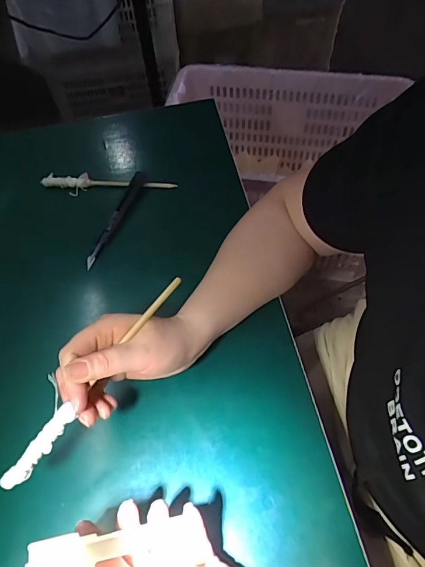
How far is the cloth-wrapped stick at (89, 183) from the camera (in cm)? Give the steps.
Opposite edges: (45, 187), (177, 184)
Physical size ≈ 18.2 cm
Size in the image = sqrt((177 - 45)^2 + (187 - 184)^2) = 132 px
Focal length ≈ 410 px
Distance from the camera = focal length * physical size / size in the image = 410 * 18.2 / 132 = 56.5 cm
